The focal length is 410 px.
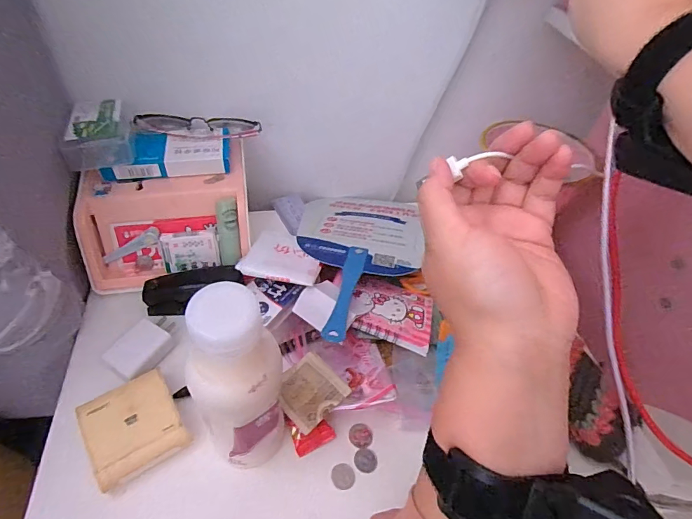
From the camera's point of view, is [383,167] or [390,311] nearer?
[390,311]

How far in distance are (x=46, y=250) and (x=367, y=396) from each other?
30.2cm

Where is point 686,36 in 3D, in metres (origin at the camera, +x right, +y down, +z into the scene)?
(0.168, -0.111, 0.220)

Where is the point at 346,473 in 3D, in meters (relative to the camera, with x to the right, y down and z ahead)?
(-0.001, 0.172, 0.331)

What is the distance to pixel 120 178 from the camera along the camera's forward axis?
0.41 meters

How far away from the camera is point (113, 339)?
1.214 ft

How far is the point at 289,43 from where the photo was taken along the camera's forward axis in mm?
487

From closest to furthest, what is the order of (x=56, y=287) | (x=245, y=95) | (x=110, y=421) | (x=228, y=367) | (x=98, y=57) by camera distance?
1. (x=228, y=367)
2. (x=110, y=421)
3. (x=56, y=287)
4. (x=98, y=57)
5. (x=245, y=95)

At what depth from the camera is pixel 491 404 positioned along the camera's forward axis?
0.22 meters

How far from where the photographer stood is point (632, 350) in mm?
438

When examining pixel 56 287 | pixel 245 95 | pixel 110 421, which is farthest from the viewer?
pixel 245 95

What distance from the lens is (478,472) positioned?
8.54 inches

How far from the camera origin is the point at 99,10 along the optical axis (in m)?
0.43

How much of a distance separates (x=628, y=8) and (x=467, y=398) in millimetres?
242

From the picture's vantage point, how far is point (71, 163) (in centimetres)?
39.7

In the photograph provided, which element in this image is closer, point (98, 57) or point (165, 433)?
point (165, 433)

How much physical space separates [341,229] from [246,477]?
279mm

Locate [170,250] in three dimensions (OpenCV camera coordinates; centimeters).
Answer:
(-18.3, -0.9, 41.4)

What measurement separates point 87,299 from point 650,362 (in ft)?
1.85

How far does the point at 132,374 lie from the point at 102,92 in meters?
0.31

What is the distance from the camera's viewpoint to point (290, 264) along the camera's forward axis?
1.327 ft

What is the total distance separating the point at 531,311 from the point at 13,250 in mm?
353

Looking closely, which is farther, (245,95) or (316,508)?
(245,95)
